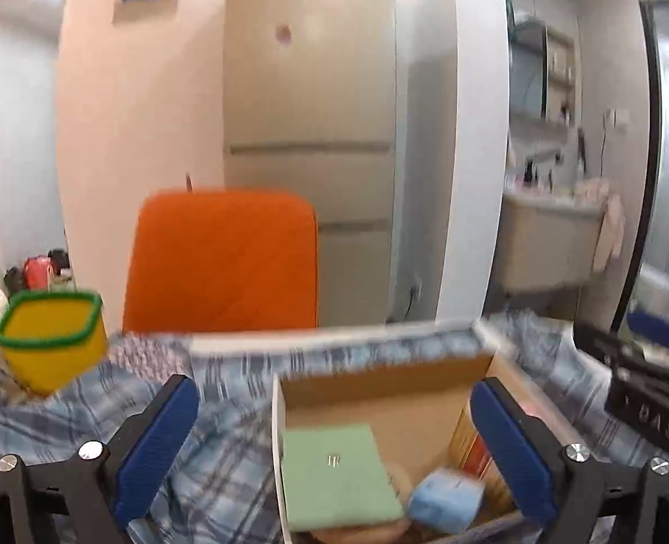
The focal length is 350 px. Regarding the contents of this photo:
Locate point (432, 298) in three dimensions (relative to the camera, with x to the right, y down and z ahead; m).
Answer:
(0.407, 0.108, 1.389)

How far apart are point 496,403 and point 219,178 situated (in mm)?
1494

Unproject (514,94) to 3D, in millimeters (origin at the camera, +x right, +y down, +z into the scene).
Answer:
(959, -947, 1474)

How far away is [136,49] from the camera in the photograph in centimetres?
110.2

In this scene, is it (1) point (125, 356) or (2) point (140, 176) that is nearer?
(1) point (125, 356)

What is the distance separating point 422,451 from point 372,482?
9.4 cm

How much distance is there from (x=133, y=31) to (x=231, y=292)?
57.04 inches

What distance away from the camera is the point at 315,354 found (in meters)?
0.415

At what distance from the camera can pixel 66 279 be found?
6.124 ft

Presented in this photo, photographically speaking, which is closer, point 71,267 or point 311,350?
point 311,350

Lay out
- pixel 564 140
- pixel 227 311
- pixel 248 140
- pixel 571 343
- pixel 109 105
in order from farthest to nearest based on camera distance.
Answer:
pixel 564 140 → pixel 109 105 → pixel 248 140 → pixel 227 311 → pixel 571 343

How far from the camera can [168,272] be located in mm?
528

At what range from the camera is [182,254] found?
0.520 metres

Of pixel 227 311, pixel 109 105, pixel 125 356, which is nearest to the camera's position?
pixel 125 356

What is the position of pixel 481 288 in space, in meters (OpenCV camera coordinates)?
(0.618, 0.066, 1.352)

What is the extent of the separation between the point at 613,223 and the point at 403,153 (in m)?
1.153

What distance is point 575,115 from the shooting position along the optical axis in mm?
1551

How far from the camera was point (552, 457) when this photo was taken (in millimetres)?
63

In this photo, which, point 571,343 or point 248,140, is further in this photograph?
point 248,140

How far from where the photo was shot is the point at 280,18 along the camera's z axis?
0.793m

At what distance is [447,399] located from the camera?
0.334m

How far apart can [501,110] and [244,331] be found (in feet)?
3.898

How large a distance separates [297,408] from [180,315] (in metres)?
0.313
